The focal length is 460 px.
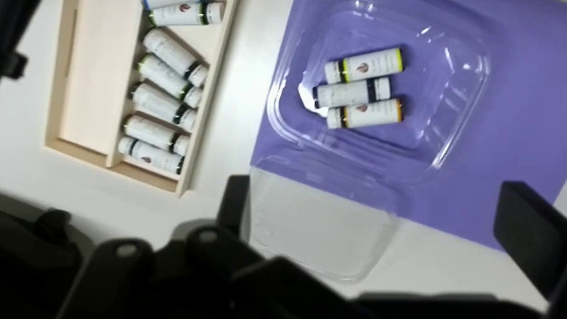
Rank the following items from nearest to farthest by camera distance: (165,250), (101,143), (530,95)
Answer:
(165,250), (530,95), (101,143)

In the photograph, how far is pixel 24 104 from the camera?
0.566m

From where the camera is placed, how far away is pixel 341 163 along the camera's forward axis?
51.6 centimetres

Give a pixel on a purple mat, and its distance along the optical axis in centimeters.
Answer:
[551,64], 44.8 centimeters

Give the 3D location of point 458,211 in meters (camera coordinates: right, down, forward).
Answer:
(0.196, 0.058, 0.515)

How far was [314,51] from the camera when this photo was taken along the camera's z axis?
0.480 meters

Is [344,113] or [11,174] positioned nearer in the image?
[344,113]

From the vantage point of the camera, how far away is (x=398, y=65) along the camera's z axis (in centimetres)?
44.8

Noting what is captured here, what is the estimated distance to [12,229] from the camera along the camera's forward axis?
1.880 ft

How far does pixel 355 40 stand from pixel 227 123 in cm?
17.0

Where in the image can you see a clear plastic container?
(434, 71)

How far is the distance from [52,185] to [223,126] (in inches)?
9.83

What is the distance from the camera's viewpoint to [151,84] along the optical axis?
1.698 ft

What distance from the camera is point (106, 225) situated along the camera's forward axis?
60.3cm

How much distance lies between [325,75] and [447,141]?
14.9 cm

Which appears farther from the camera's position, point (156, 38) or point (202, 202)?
point (202, 202)

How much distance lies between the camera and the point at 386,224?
534mm

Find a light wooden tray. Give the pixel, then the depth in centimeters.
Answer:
[108,40], 51.6 centimeters

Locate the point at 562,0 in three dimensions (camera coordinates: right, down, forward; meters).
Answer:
(0.265, -0.151, 0.428)

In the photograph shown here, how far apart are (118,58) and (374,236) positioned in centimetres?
35.9
